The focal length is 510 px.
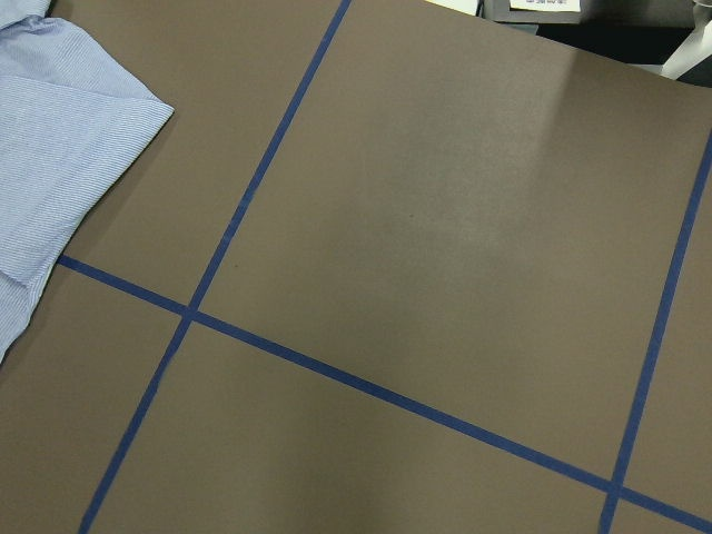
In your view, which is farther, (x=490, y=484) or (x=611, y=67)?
(x=611, y=67)

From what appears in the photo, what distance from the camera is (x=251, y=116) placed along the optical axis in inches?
20.69

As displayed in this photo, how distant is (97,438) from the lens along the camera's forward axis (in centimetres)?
45.0

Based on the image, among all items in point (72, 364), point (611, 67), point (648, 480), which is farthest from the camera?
point (611, 67)

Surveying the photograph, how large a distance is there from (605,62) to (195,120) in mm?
427

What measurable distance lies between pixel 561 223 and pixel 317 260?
0.234 m

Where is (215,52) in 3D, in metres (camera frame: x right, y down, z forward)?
(-0.151, -0.226, 0.546)

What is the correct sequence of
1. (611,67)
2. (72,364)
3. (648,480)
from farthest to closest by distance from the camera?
1. (611,67)
2. (72,364)
3. (648,480)

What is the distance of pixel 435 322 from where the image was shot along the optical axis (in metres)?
0.468

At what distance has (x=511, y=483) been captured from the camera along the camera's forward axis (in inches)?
17.05

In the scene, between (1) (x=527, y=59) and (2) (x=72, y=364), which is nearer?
(2) (x=72, y=364)

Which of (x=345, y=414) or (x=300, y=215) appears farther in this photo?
(x=300, y=215)

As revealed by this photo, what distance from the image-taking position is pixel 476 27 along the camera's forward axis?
54.5 centimetres

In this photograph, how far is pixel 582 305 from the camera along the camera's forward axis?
0.469 metres

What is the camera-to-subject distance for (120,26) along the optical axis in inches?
21.94

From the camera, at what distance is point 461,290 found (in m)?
0.475

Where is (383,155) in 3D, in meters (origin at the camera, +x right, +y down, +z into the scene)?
(0.026, -0.110, 0.511)

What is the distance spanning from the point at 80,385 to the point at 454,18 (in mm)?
519

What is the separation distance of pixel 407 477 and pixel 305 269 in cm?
20.4

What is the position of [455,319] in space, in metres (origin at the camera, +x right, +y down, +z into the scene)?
(0.089, 0.050, 0.468)

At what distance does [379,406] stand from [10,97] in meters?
0.493

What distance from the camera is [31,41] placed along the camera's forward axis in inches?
21.71

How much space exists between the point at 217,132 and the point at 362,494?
369mm
